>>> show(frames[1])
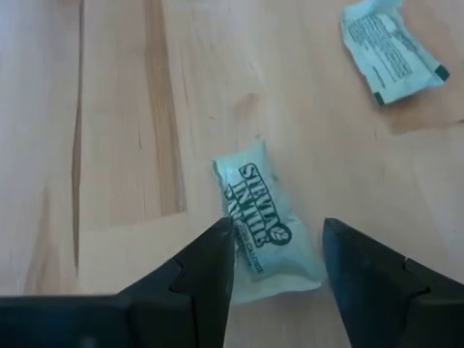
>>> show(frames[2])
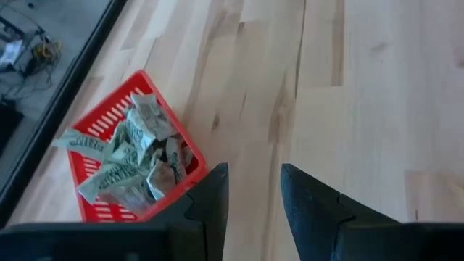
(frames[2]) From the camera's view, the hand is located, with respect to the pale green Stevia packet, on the right.
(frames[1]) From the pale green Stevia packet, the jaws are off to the left as seen in the photo.
